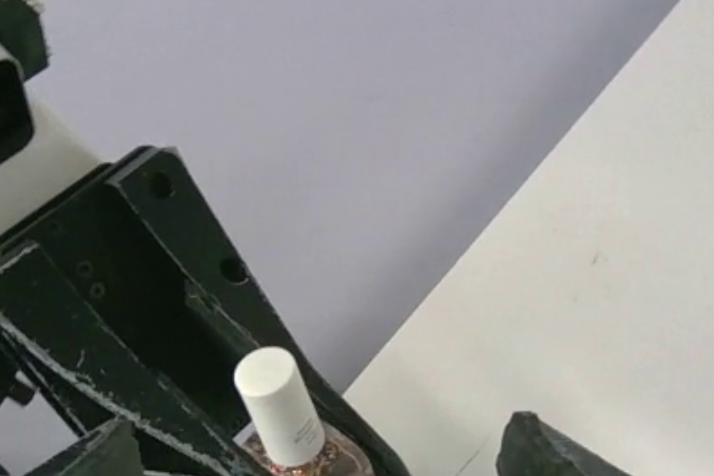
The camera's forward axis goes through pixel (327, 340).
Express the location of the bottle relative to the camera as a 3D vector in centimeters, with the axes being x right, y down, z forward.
(-0.4, 3.1, 20.3)
